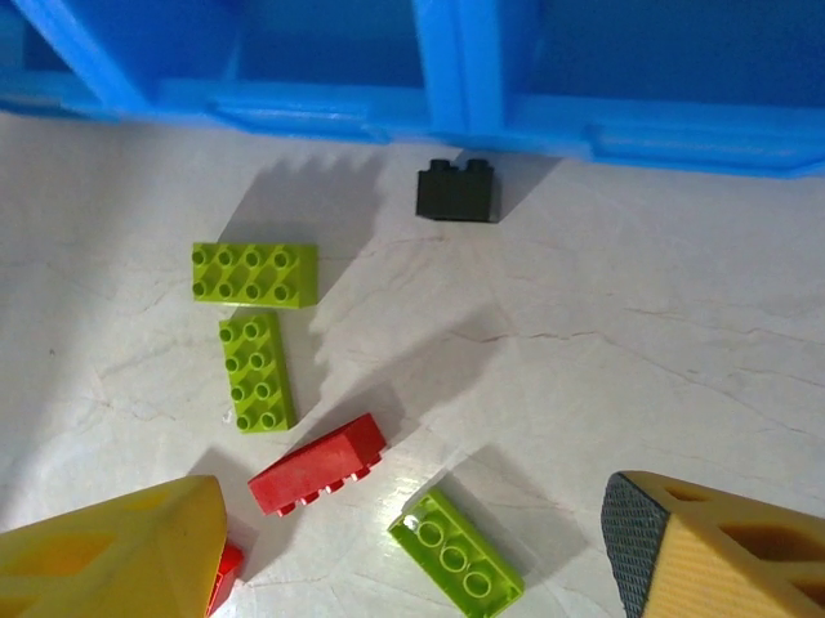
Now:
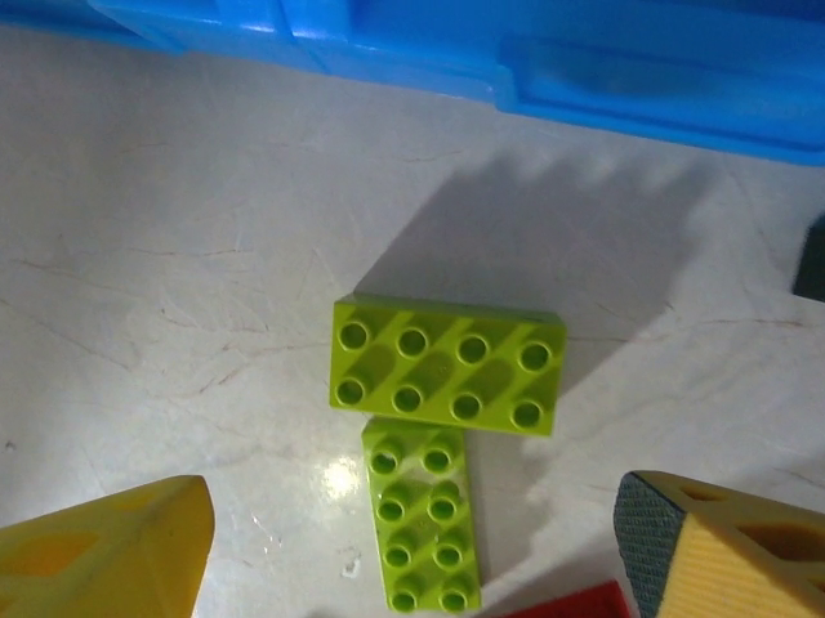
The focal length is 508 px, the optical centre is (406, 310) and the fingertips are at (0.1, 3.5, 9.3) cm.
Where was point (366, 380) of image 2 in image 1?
[207, 282]
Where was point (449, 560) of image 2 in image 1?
[263, 393]
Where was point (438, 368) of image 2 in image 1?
[240, 273]
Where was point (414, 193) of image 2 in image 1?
[242, 184]
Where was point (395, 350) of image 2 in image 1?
[220, 265]
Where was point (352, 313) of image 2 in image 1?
[200, 247]
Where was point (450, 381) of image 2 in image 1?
[246, 279]
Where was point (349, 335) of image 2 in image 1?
[195, 257]
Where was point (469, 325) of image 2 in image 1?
[253, 247]
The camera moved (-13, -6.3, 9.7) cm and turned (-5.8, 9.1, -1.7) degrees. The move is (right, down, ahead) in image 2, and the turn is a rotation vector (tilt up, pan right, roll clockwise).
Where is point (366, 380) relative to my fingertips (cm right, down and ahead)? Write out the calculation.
Match in image 1: (207, 282)
Lens distortion: small
With the camera's turn undone = (207, 282) rotated by (5.8, -9.1, 1.7) degrees = (106, 218)
Parallax in x = 106 - 366 = -260 px
Pixels from centre = 106 - 406 = -300 px
Depth = (focal length × move right - pixels from centre × move ahead) / parallax = (508 × (-13) - (-300) × 9.7) / (-260) = (-6604 - (-2910)) / (-260) = -3694 / (-260) = 14.2 cm
Right of the camera = (x - centre x) × depth / focal length = (366 - 406) × 14.2 / 508 = -1.1 cm
Down from the camera = (y - centre y) × depth / focal length = (380 - 310) × 14.2 / 508 = 2.0 cm
From the fingertips = (right, down, depth) - fingertips = (-1.1, 2.0, 14.2) - (0.1, 3.5, 9.3) = (-1.2, -1.5, 4.9) cm
Between the fingers? no
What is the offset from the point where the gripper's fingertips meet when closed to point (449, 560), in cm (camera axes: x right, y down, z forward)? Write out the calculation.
Match in image 1: (263, 393)
Lens distortion: small
With the camera's turn undone = (263, 393) rotated by (5.8, -9.1, 1.7) degrees = (171, 338)
Parallax in x = 171 - 449 = -278 px
Pixels from centre = 171 - 406 = -235 px
Depth = (focal length × move right - pixels from centre × move ahead) / parallax = (508 × (-13) - (-235) × 9.7) / (-278) = (-6604 - (-2279.5)) / (-278) = -4324.5 / (-278) = 15.6 cm
Right of the camera = (x - centre x) × depth / focal length = (449 - 406) × 15.6 / 508 = 1.3 cm
Down from the camera = (y - centre y) × depth / focal length = (560 - 310) × 15.6 / 508 = 7.7 cm
From the fingertips = (right, down, depth) - fingertips = (1.3, 7.7, 15.6) - (0.1, 3.5, 9.3) = (1.2, 4.2, 6.3) cm
Between the fingers? no
